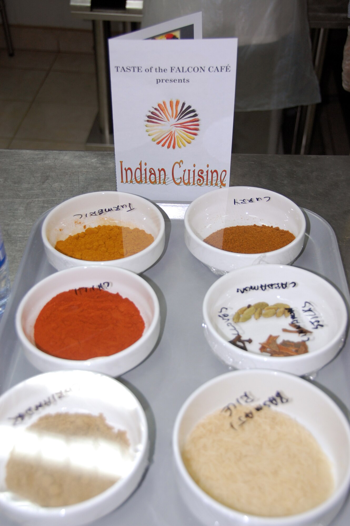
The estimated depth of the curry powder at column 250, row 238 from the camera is 80.1 cm.
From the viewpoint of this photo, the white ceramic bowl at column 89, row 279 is 74.8 cm away.
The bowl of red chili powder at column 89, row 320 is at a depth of 71.7 cm.
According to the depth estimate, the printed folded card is 77.4 cm from the camera.
